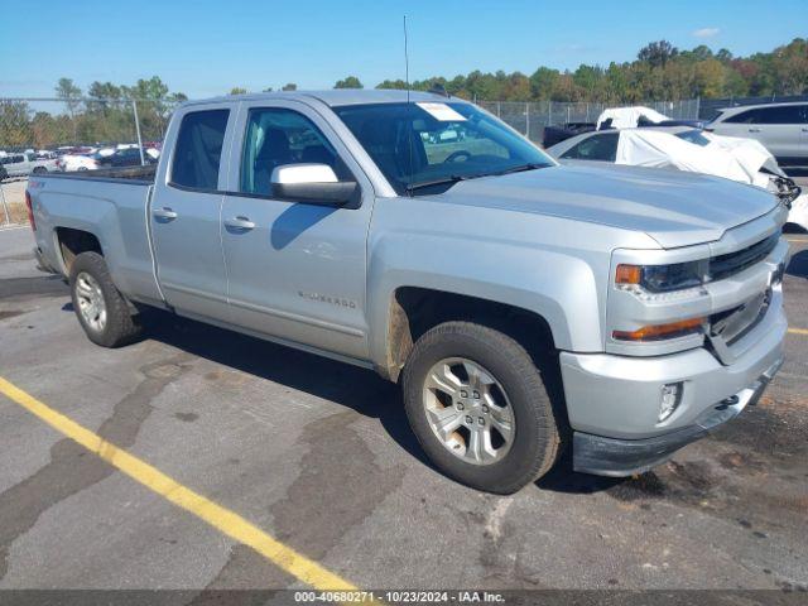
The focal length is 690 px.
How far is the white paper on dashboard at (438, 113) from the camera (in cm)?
436.7
